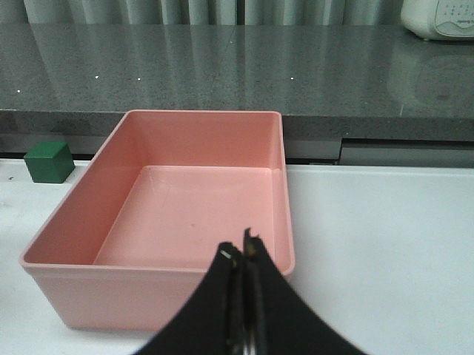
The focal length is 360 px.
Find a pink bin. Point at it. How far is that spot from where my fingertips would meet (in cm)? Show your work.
Where the fingertips would meet: pixel (243, 268), depth ≈ 11.7 cm
Pink bin: pixel (155, 269), depth ≈ 30.7 cm
Forward = object depth - fingertip depth = 30.7 - 11.7 = 19.0 cm
Right of the fingertips ≈ -6.9 cm
Down from the fingertips ≈ 5.3 cm
Straight-line distance = √(forward² + right² + down²) = √(19.0² + (-6.9)² + 5.3²) = 20.9 cm
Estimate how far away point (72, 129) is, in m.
0.611
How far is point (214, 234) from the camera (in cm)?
47.9
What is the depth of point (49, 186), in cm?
58.5
